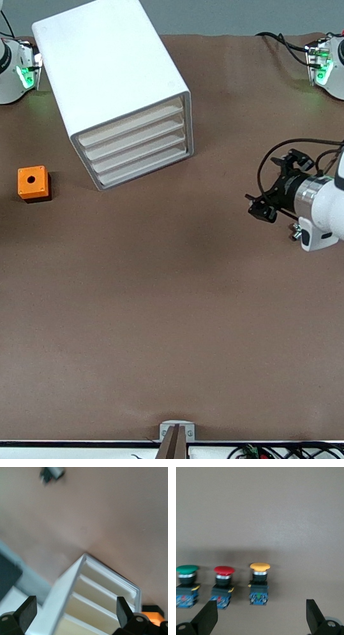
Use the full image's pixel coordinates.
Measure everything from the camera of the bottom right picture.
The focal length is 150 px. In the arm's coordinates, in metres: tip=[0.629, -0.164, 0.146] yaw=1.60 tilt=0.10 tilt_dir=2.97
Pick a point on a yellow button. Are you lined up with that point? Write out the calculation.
Yellow button: at (259, 584)
Spot straight below the gripper: (264, 576)
Error right in the image ~ -0.009 m
Error up in the image ~ -0.015 m
Image right, in the arm's axes = (cos(yaw), sin(yaw)) = (cos(1.60), sin(1.60)) = (-0.029, 1.000)
Image up, in the arm's axes = (-sin(yaw), cos(yaw)) = (-1.000, -0.029)
Move = error right * image right + error up * image up = -0.009 * (-0.029, 1.000) + (-0.015) * (-1.000, -0.029) = (0.015, -0.009) m
New position = tip + move = (0.629, -0.164) + (0.015, -0.009) = (0.644, -0.173) m
Length of the move = sqrt(0.015**2 + (-0.009)**2) = 0.017 m
Lined up (within 0.02 m)? 0.017 < 0.02, so yes
